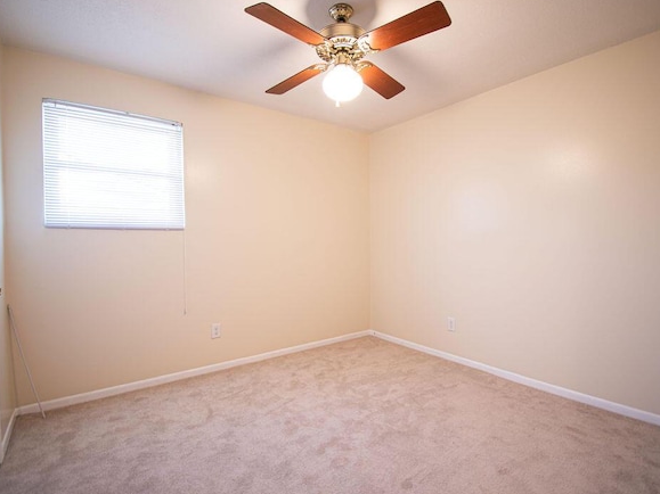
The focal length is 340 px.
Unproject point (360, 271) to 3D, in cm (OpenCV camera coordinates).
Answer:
(37, 30, 417)

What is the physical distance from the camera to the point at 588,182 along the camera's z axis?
2456 mm

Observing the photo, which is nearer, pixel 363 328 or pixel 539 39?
pixel 539 39

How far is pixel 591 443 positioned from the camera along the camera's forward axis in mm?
1970

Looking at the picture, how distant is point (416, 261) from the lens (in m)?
3.70

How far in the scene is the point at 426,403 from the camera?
245 cm

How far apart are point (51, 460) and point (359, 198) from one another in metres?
3.46

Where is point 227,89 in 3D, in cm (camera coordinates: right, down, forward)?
(-88, -135, 292)

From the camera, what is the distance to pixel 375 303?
4.20m

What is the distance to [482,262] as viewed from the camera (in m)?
3.11

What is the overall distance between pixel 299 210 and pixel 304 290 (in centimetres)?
87

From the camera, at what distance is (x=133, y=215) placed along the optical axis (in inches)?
105

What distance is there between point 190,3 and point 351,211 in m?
2.60

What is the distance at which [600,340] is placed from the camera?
2420 millimetres

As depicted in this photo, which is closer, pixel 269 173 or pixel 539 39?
pixel 539 39

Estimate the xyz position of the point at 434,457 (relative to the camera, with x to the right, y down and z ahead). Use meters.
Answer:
(0.56, 1.14, 1.84)

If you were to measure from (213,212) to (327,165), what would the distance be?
56.1 inches

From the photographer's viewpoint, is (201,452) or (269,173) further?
(269,173)

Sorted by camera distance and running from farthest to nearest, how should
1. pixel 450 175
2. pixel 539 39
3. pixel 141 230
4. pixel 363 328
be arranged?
pixel 363 328
pixel 450 175
pixel 141 230
pixel 539 39

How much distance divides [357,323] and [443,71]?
9.16 ft

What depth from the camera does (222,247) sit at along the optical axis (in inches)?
123

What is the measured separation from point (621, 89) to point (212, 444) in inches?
135

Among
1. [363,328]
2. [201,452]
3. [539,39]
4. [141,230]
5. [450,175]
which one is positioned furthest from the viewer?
[363,328]
